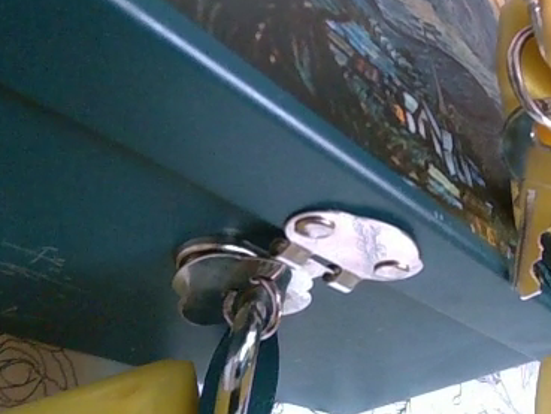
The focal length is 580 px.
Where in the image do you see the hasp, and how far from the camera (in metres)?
[356,242], 0.075 metres

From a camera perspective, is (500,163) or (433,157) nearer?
(433,157)

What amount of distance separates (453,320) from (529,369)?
189mm

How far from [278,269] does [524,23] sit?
4.8cm

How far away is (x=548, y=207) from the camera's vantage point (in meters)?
0.082

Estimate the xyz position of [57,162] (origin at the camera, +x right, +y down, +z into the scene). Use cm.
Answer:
(-2.5, -0.5, 7.2)

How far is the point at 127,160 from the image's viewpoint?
0.071 metres

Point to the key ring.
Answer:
(518,72)

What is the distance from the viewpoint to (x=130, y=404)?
0.080 metres

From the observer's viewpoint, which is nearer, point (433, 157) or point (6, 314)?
point (433, 157)

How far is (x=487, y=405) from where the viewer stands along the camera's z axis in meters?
0.220

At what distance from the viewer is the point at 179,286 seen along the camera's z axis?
88mm

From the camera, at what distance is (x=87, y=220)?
8.1 cm

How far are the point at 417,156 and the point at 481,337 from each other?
2.05 inches

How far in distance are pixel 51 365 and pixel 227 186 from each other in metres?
0.063

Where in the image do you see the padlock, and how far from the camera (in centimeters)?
(236, 392), 8.4 centimeters

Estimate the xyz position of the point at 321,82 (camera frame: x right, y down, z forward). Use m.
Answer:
(0.005, -0.015, 0.067)

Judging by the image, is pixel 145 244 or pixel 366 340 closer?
pixel 145 244

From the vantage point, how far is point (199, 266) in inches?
3.32

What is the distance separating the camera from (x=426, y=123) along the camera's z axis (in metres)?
0.085

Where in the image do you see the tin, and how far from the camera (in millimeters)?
(100, 79), 57 millimeters

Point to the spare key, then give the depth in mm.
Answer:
(542,186), 80 mm
